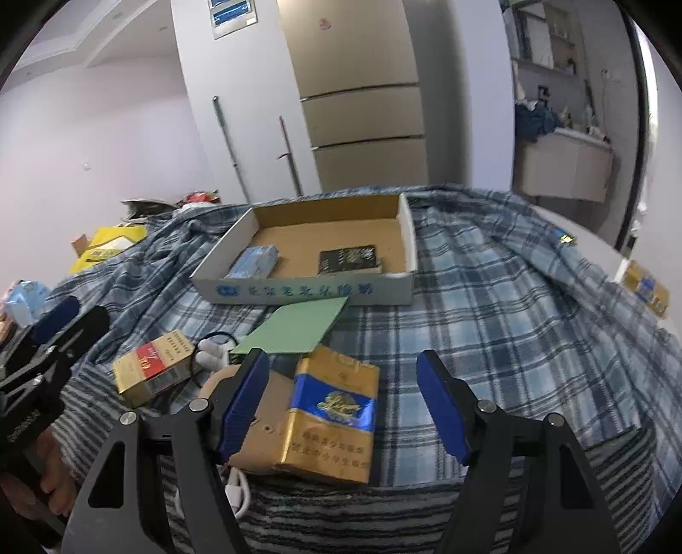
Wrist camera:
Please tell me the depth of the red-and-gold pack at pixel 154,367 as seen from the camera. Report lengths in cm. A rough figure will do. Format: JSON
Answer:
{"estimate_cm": 18}
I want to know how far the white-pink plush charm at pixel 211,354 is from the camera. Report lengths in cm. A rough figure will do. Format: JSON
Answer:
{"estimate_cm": 19}
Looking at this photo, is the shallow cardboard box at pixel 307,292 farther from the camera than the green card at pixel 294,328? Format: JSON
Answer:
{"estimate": true}
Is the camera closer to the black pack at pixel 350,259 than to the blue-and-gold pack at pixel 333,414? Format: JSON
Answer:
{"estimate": false}
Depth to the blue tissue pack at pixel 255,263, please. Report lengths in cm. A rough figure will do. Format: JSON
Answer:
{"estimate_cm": 29}
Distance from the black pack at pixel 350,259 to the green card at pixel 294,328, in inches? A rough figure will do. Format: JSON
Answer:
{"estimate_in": 4}
